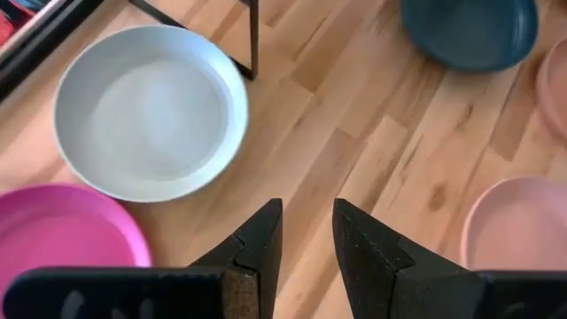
Input: Estimate the camera's range to the light grey plate at (151, 112). Use centimeters.
Output: 32 centimeters
Input: How far from the camera would you say the spot at pixel (344, 110) is? Use centimeters.
Output: 36 centimeters
Input: Could you estimate how far the spot at pixel (485, 260) is from the camera? Use centimeters.
Output: 34 centimeters
Input: Check whether the distance from the camera to the spot at pixel (192, 174) exceeds 10 centimeters. Answer yes or no.
Output: yes
Input: distance the light grey plate at (151, 112) and the spot at pixel (344, 110)
Use centimeters.
Output: 23 centimeters
Input: distance camera the spot at pixel (238, 192)
Use centimeters.
Output: 32 centimeters
Input: Quick one: depth of the spot at pixel (28, 219)? Use centimeters.
Output: 28 centimeters
